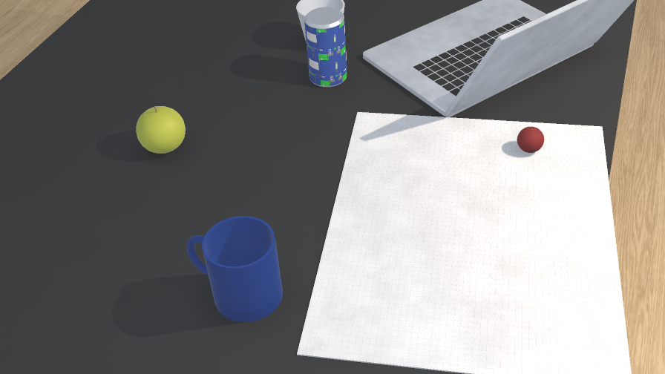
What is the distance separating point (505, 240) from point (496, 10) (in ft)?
1.947

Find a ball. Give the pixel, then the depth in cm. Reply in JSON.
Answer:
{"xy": [530, 139], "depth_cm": 120.3}

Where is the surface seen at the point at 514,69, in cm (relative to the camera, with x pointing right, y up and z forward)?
(28.8, 18.6, 128.1)

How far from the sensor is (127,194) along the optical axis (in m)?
1.213

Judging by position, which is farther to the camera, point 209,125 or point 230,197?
point 209,125

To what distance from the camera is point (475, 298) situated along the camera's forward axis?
102.3 centimetres

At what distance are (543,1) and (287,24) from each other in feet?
1.634

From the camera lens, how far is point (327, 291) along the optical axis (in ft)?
3.431

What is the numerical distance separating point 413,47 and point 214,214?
1.675 ft

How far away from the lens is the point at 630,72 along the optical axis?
2.570m

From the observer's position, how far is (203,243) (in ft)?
3.231

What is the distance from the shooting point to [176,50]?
1508 millimetres

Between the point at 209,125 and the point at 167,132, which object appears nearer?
the point at 167,132

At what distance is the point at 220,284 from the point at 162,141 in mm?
343

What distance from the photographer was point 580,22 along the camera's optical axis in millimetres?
1258

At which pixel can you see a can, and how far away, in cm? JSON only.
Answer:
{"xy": [326, 46], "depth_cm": 133.3}

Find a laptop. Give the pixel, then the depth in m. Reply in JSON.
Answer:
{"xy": [509, 61], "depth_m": 1.226}

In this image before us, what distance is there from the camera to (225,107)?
136.3 cm

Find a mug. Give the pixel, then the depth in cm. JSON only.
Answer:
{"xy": [245, 283], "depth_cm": 97.0}

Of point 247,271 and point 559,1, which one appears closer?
point 247,271

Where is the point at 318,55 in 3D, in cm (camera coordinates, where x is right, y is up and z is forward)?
(-2.4, 21.9, 134.8)
